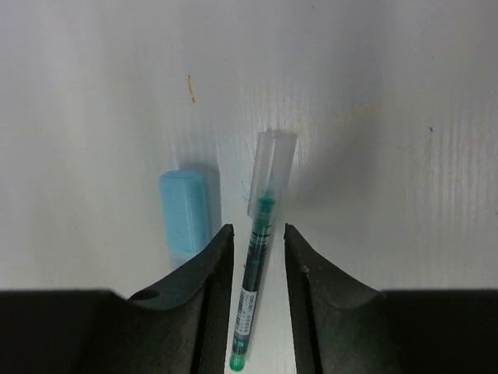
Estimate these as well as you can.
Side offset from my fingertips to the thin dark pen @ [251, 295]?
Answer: 4 mm left
